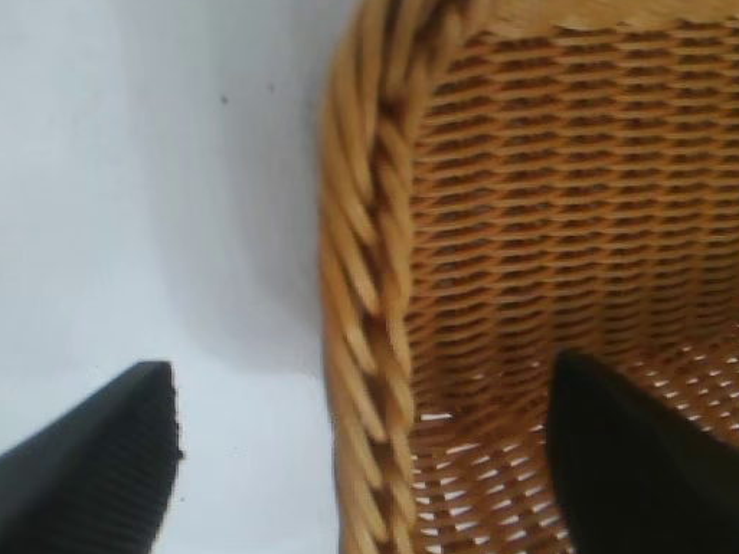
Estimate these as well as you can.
- the point at (51,266) depth estimate: 17.7 centimeters
- estimated 3D distance, the point at (131,212) to the point at (51,266): 2.2 centimeters
- closer to camera (the point at (650,49) vs the point at (94,328)): The point at (94,328)
- the point at (598,530) or the point at (131,212) farther away: The point at (131,212)
